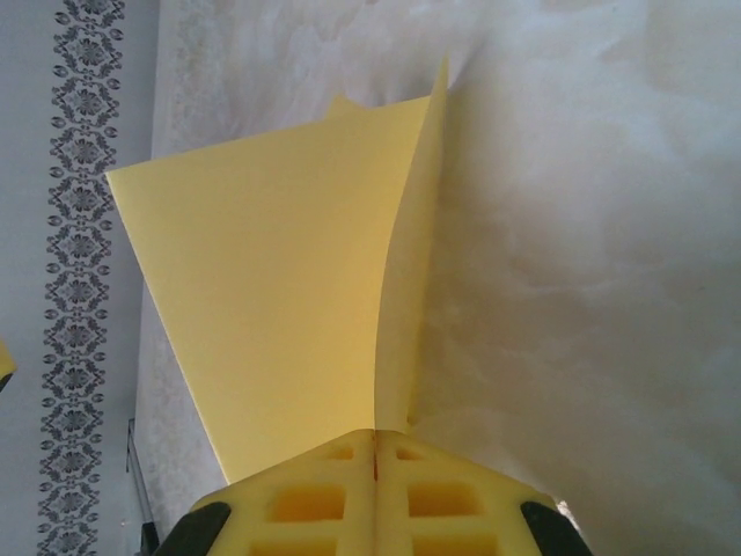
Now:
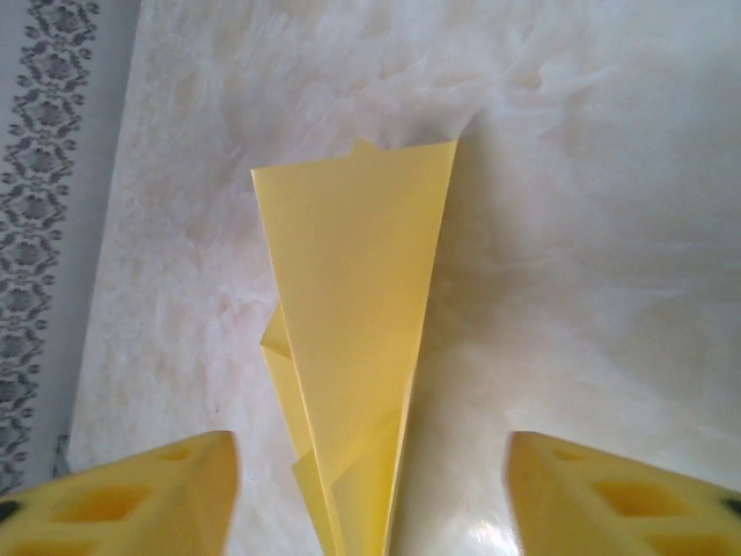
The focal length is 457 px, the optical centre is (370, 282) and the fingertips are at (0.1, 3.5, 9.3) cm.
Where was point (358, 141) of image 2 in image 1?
[336, 99]
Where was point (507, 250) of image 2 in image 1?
[546, 260]
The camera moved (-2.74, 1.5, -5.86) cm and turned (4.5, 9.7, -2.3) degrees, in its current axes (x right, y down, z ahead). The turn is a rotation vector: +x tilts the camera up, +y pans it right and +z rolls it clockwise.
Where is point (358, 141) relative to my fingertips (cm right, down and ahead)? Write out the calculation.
Match in image 1: (336, 99)
Lens distortion: small
Without the rotation = (336, 99) rotated by (-4.5, -9.7, 2.3) degrees = (265, 133)
Shift in x = 265 - 358 = -93 px
Pixels from centre = 265 - 370 = -105 px
Depth = (focal length × move right - pixels from centre × move ahead) / shift = (457 × (-2.74) - (-105) × (-5.86)) / (-93) = (-1252.18 - 615.3) / (-93) = -1867.48 / (-93) = 20.1 cm
Right of the camera = (x - centre x) × depth / focal length = (358 - 370) × 20.1 / 457 = -0.5 cm
Down from the camera = (y - centre y) × depth / focal length = (141 - 282) × 20.1 / 457 = -6.2 cm
Offset = (right, down, depth) - fingertips = (-0.5, -6.2, 20.1) - (0.1, 3.5, 9.3) = (-0.6, -9.7, 10.8) cm
Between the fingers? no
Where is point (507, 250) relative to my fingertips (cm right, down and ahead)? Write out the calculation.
Match in image 1: (546, 260)
Lens distortion: small
Without the rotation = (546, 260) rotated by (-4.5, -9.7, 2.3) degrees = (462, 301)
Shift in y = 301 - 250 = 51 px
Pixels from centre = 301 - 282 = 19 px
Depth = (focal length × move down - pixels from centre × move ahead) / shift = (457 × 1.5 - 19 × (-5.86)) / 51 = (685.5 - (-111.34)) / 51 = 796.84 / 51 = 15.6 cm
Right of the camera = (x - centre x) × depth / focal length = (507 - 370) × 15.6 / 457 = 4.7 cm
Down from the camera = (y - centre y) × depth / focal length = (250 - 282) × 15.6 / 457 = -1.1 cm
Offset = (right, down, depth) - fingertips = (4.7, -1.1, 15.6) - (0.1, 3.5, 9.3) = (4.6, -4.6, 6.3) cm
Between the fingers? no
